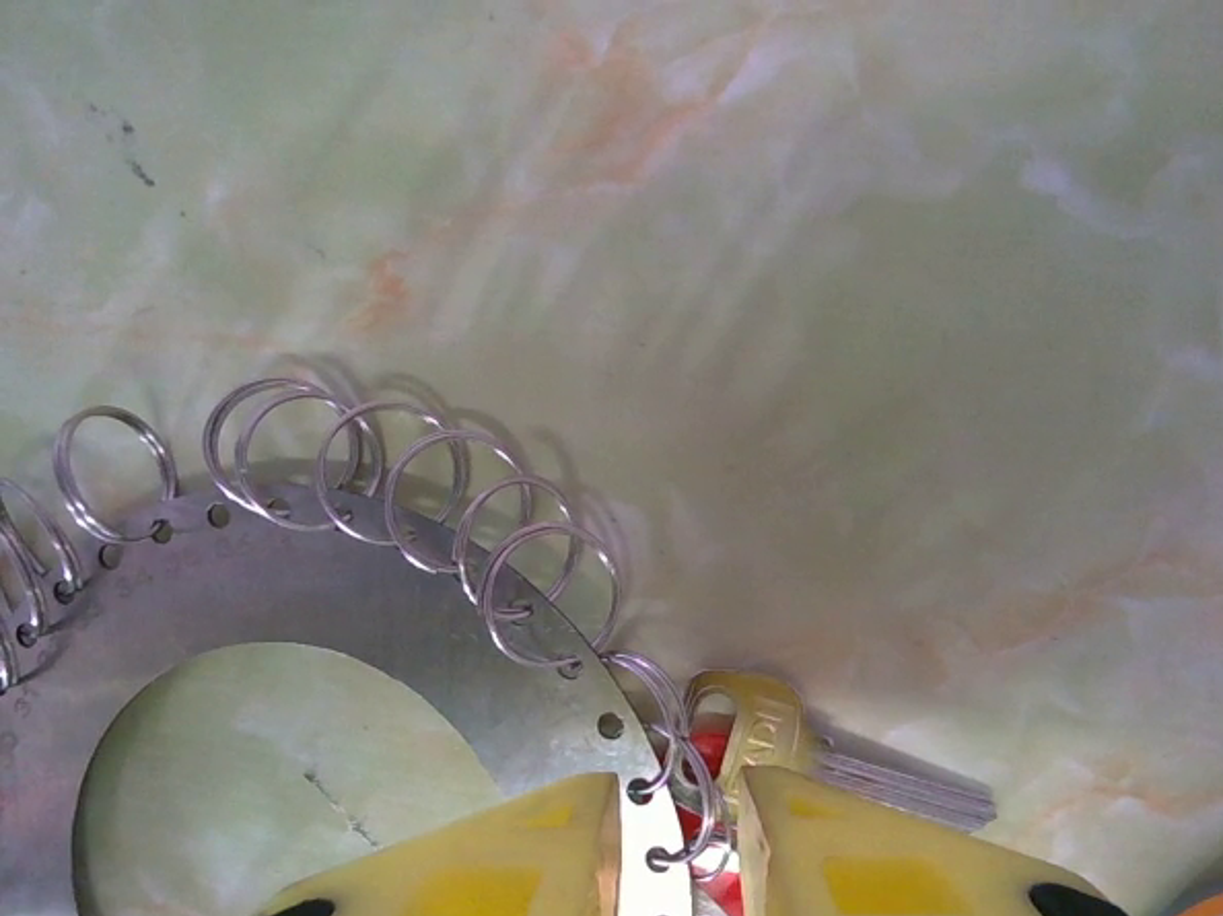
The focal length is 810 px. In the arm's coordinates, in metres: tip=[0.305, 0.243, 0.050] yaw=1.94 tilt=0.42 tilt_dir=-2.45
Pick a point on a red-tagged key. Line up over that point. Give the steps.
Red-tagged key: pixel (715, 744)
Going straight down, the gripper lands at: (711, 707)
Offset right in the picture: about 0.001 m
Offset up in the picture: about -0.006 m
Picture right, in the arm's axes = (cos(yaw), sin(yaw)) = (cos(1.94), sin(1.94)) = (-0.361, 0.933)
Picture up, in the arm's axes = (-sin(yaw), cos(yaw)) = (-0.933, -0.361)
Move = offset right * picture right + offset up * picture up = 0.001 * (-0.361, 0.933) + (-0.006) * (-0.933, -0.361) = (0.005, 0.003) m
New position = tip + move = (0.305, 0.243) + (0.005, 0.003) = (0.310, 0.246) m
Distance to move = sqrt(0.005^2 + 0.003^2) = 0.006 m
Already lined up (within 0.02 m)? 0.006 < 0.02, so yes
